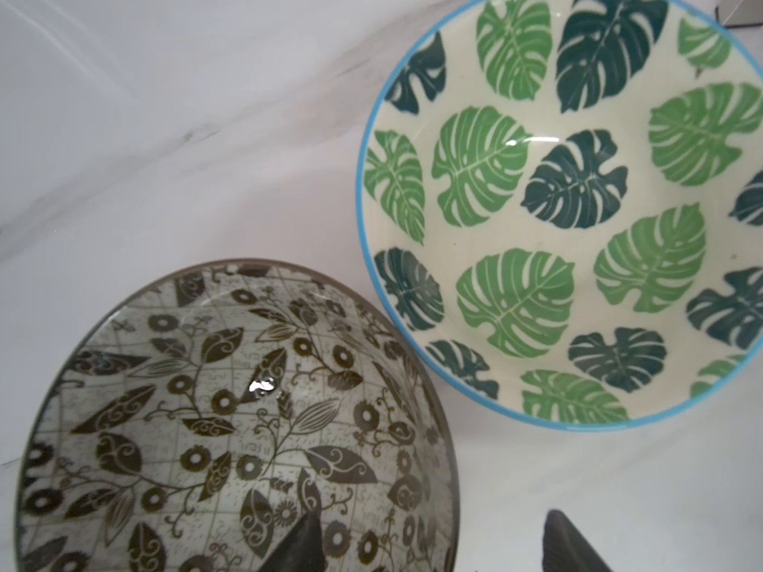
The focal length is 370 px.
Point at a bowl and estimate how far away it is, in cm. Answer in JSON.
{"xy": [242, 404], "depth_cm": 14.1}
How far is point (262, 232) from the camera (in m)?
0.163
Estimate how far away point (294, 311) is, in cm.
12.2
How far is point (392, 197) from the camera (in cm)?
11.6
